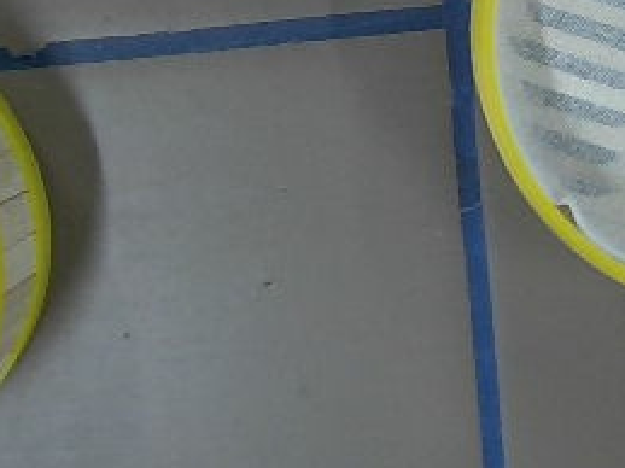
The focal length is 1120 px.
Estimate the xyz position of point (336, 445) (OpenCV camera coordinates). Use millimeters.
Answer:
(12, 97, 522)

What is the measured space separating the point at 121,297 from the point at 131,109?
8.5 centimetres

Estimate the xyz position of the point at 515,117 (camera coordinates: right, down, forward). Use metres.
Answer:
(0.081, -0.047, 0.444)

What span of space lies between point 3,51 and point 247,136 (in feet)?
0.355

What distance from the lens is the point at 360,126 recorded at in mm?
487

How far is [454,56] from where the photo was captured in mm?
476

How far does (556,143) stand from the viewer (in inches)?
17.87

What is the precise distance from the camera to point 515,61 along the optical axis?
1.471 feet

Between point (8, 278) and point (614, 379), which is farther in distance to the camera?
point (614, 379)

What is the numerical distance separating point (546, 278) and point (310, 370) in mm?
114

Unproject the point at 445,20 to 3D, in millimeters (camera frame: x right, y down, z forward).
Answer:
(56, -91, 473)

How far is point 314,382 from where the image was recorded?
1.692 feet

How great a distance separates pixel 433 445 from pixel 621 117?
0.175m

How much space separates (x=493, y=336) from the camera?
502 millimetres

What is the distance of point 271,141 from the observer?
49.3cm

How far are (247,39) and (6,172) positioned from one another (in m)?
0.112

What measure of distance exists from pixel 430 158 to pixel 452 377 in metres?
0.101

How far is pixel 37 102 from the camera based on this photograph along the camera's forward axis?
500 mm

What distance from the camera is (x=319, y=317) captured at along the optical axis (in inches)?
20.02

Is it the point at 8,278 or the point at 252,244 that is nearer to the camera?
the point at 8,278
